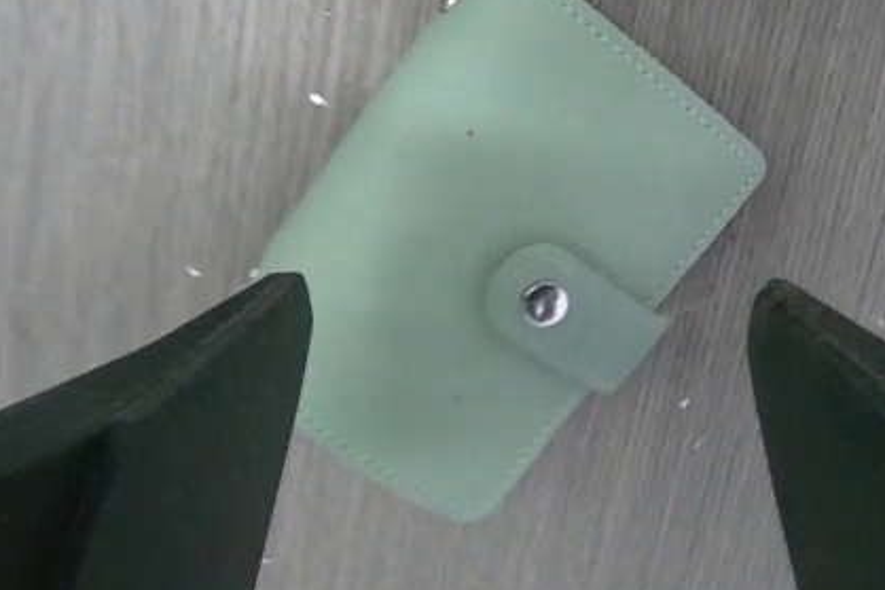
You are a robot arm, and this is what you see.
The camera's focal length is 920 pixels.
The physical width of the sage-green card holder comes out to 0.079 metres.
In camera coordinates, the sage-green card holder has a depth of 0.189 metres.
